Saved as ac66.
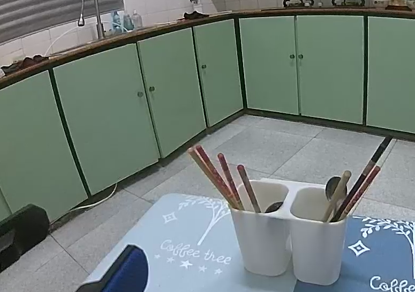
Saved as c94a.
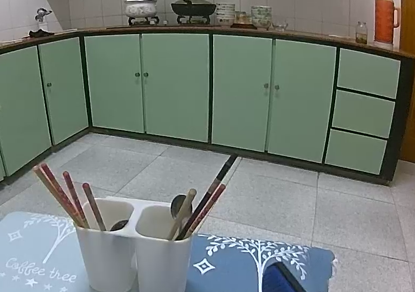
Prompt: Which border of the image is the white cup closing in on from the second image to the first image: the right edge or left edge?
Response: Right edge.

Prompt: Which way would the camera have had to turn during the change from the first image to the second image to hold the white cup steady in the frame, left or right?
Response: Left.

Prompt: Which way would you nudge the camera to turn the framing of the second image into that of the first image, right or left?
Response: Left.

